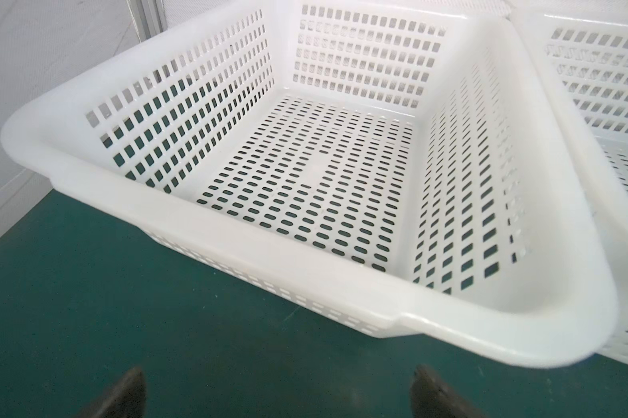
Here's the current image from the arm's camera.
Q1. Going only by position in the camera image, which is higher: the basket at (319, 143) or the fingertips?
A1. the basket at (319, 143)

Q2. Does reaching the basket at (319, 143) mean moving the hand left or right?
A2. right

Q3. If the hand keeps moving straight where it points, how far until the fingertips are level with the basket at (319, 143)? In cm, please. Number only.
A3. 24.3

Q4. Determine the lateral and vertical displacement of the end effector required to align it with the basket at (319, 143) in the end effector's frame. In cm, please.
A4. 5.1 to the right, then 3.5 up

